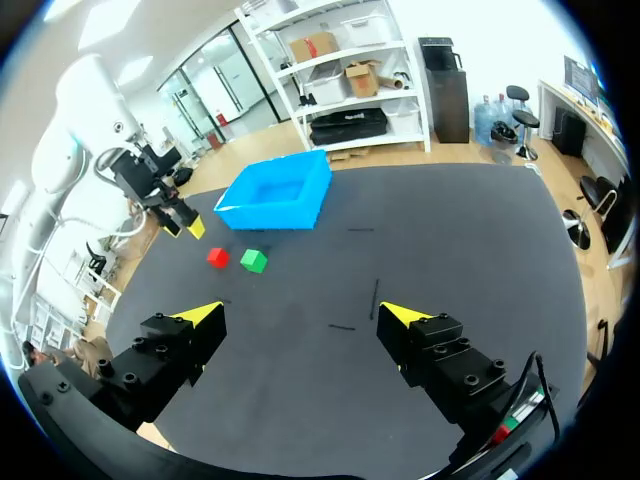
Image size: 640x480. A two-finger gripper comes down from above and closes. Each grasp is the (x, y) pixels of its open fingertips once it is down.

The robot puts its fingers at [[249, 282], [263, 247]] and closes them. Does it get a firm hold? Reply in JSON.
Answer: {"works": true}

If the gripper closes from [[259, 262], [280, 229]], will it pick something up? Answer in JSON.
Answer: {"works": false, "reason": "finger_hits_object"}

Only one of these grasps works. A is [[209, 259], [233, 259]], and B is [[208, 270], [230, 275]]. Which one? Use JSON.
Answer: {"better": "A", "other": "misses"}

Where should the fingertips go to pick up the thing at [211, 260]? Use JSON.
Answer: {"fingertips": [[210, 271], [227, 248]]}

